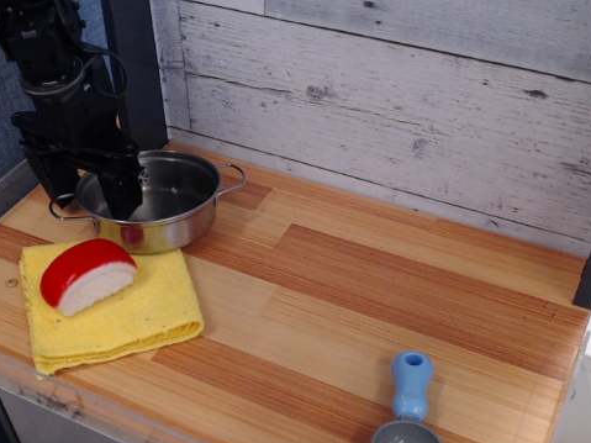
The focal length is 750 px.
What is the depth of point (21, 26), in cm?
42.9
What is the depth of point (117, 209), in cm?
50.7
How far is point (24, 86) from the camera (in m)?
0.450
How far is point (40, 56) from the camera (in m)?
0.435
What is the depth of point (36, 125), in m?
0.499
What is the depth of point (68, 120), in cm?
46.5
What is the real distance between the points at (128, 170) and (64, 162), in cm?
5.5
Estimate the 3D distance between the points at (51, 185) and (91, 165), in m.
0.047
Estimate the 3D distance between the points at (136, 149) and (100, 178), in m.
0.033
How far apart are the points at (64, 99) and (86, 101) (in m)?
0.021
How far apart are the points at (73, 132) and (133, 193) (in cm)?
6.6
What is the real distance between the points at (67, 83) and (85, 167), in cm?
7.0
